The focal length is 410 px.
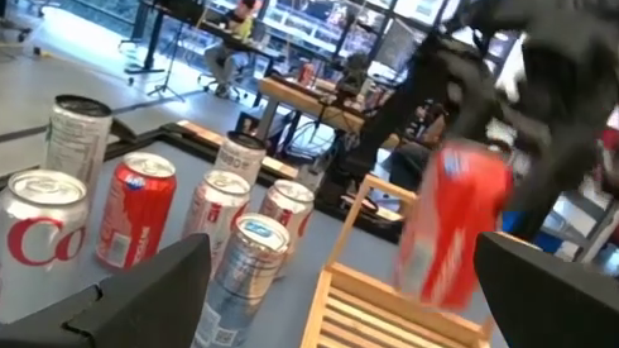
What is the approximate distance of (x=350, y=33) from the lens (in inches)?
147.80

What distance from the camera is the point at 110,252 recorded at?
1.377 feet

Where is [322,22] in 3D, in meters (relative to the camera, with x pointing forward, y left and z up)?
(3.800, -0.122, 1.402)

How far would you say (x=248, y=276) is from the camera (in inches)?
14.19

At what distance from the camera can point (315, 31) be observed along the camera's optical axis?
12.460 feet

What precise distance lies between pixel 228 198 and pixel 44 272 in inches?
7.22

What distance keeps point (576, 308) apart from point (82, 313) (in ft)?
0.27

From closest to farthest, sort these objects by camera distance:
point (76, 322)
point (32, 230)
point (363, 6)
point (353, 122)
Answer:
point (76, 322), point (32, 230), point (353, 122), point (363, 6)

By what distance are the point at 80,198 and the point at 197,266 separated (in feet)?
0.94

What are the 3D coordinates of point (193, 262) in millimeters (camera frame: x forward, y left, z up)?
(94, 27, -20)

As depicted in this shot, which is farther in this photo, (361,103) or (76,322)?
(361,103)

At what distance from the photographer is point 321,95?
2079mm

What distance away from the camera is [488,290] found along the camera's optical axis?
100mm

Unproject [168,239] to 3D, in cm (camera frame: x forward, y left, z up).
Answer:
(52.6, 18.3, -8.5)

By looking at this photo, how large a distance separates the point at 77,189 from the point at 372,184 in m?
0.34

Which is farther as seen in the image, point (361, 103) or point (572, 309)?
point (361, 103)

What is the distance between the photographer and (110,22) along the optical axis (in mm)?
4240

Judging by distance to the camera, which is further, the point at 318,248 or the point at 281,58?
the point at 281,58

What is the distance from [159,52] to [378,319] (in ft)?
13.38

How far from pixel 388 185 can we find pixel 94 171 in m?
0.35

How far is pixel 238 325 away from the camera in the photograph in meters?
0.38

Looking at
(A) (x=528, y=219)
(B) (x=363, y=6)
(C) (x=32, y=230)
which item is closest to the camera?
(C) (x=32, y=230)

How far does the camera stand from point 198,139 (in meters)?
0.88
